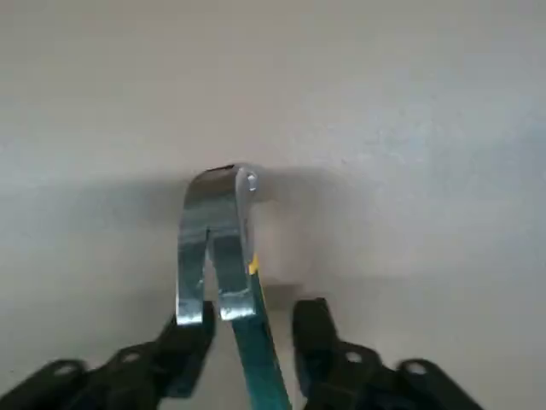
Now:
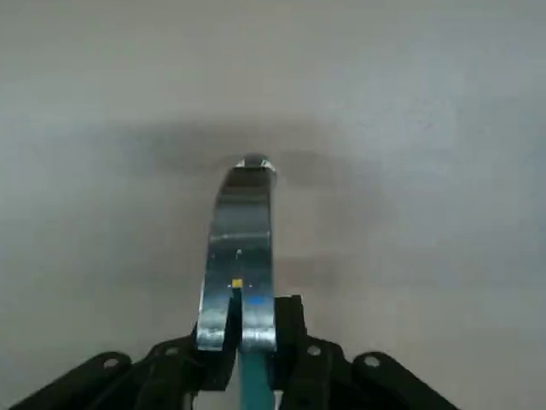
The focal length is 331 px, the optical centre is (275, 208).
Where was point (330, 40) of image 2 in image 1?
[292, 28]
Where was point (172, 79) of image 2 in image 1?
[127, 73]
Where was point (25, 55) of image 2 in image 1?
out of view
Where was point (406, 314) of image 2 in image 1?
[395, 328]
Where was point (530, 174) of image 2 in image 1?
[514, 162]
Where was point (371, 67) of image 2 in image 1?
[336, 53]
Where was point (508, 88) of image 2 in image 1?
[481, 72]
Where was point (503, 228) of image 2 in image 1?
[493, 223]
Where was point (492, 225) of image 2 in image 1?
[481, 220]
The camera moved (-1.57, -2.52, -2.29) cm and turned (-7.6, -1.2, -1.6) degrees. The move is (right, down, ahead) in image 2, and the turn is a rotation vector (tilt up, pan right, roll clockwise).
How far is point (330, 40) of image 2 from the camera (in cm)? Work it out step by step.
Same point in image 1: (292, 28)
Lens distortion: small
Without the rotation = (292, 28) rotated by (7.6, 1.2, 1.6) degrees = (307, -33)
Shift in y = -33 - 40 = -73 px
Pixels from centre = -33 - 208 = -241 px
Depth = (focal length * move down - pixels from centre * move ahead) / shift = (331 * (-2.52) - (-241) * (-2.29)) / (-73) = (-834.12 - 551.89) / (-73) = -1386.01 / (-73) = 19.0 cm
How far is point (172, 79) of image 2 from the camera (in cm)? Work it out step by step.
Same point in image 1: (127, 73)
Lens distortion: small
Without the rotation = (127, 73) rotated by (7.6, 1.2, 1.6) degrees = (130, 16)
Shift in y = 16 - 79 = -63 px
Pixels from centre = 16 - 208 = -192 px
Depth = (focal length * move down - pixels from centre * move ahead) / shift = (331 * (-2.52) - (-192) * (-2.29)) / (-63) = (-834.12 - 439.68) / (-63) = -1273.8 / (-63) = 20.2 cm
